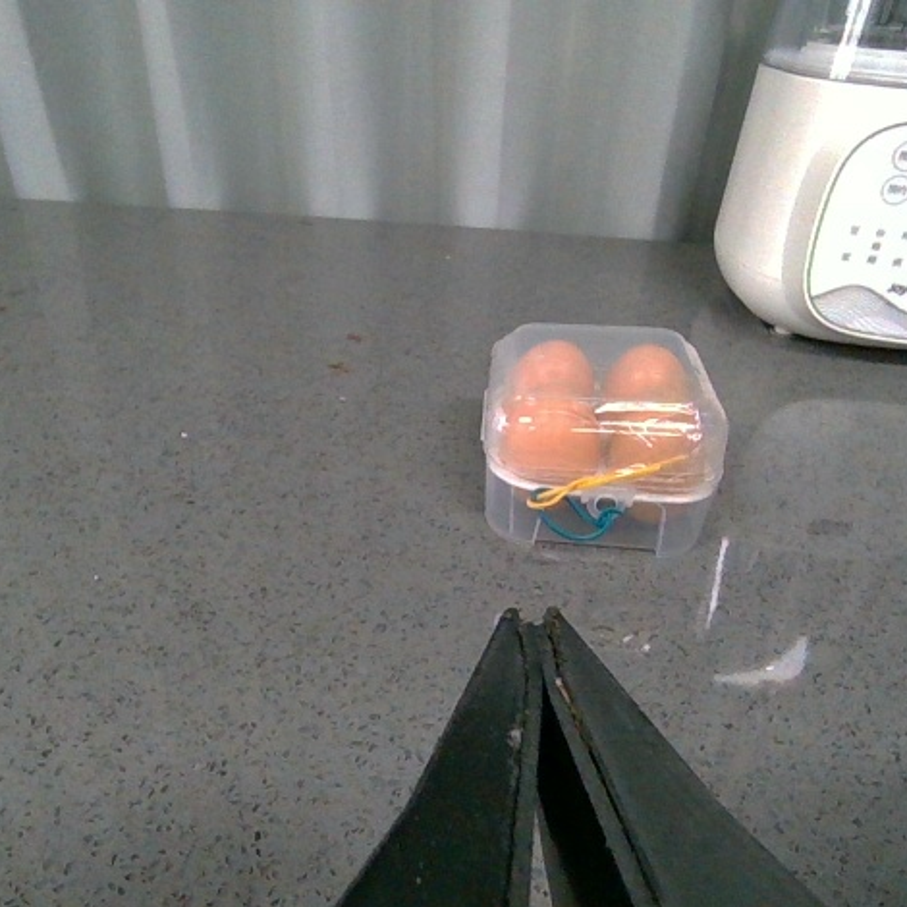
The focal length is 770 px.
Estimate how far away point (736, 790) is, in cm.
23.3
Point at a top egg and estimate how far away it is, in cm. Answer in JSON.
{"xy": [552, 367], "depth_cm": 34.6}
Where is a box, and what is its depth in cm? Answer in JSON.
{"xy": [603, 419], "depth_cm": 31.0}
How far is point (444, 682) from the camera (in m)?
0.26
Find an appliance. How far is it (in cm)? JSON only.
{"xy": [896, 217], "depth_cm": 45.5}
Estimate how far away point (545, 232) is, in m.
0.75
